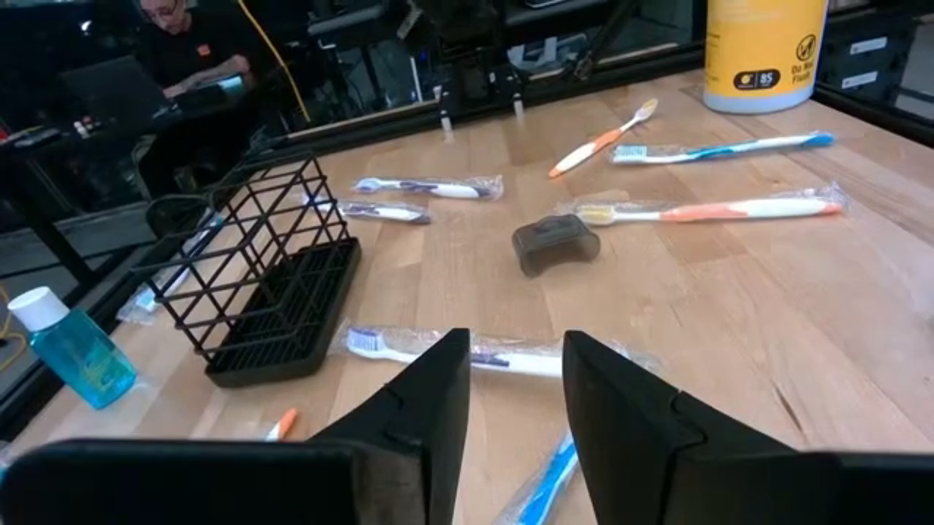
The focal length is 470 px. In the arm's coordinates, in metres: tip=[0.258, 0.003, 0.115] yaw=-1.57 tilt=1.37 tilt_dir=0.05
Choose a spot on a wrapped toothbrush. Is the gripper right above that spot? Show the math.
Wrapped toothbrush: pixel (383, 346)
Going straight down, the gripper lands: below the image
Offset right in the image: about -0.095 m
Offset up in the image: about 0.152 m
Image right, in the arm's axes = (cos(yaw), sin(yaw)) = (cos(-1.57), sin(-1.57)) = (0.001, -1.000)
Image up, in the arm's axes = (-sin(yaw), cos(yaw)) = (1.000, 0.001)
Move = offset right * image right + offset up * image up = -0.095 * (0.001, -1.000) + 0.152 * (1.000, 0.001) = (0.152, 0.095) m
Target = tip + move = (0.258, 0.003) + (0.152, 0.095) = (0.410, 0.098) m
Length of the move = sqrt(0.152^2 + 0.095^2) = 0.179 m
Lined up (within 0.02 m)? 0.179 >= 0.02, so no
